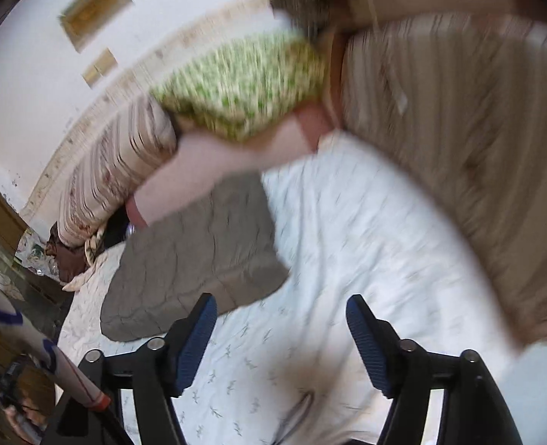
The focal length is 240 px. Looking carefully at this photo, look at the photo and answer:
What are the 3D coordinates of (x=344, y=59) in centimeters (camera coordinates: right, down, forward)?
(19.8, -47.5, 53.7)

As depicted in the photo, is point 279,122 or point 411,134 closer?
point 411,134

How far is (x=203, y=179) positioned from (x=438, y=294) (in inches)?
27.79

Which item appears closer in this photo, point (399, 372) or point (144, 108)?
point (399, 372)

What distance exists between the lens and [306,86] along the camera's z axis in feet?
1.950

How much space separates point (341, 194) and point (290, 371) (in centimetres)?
37.5

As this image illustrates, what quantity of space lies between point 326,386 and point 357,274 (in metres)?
0.183

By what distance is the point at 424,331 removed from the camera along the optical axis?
0.780 feet

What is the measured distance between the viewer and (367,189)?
48.4 centimetres

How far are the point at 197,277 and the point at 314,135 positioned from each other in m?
0.546

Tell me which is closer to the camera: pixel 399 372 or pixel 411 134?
pixel 399 372

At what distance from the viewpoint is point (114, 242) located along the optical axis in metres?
0.867

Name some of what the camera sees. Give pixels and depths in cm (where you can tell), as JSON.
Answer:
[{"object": "jacket", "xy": [193, 262], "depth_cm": 42.4}, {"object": "cable", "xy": [285, 430]}, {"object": "sheet", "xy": [361, 247], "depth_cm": 39.4}]

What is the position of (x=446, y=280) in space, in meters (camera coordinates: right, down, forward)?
(0.254, 0.082, 0.268)

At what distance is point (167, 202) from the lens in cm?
76.5

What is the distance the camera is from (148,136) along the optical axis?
0.640m

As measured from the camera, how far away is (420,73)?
0.273m

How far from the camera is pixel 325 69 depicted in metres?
0.578
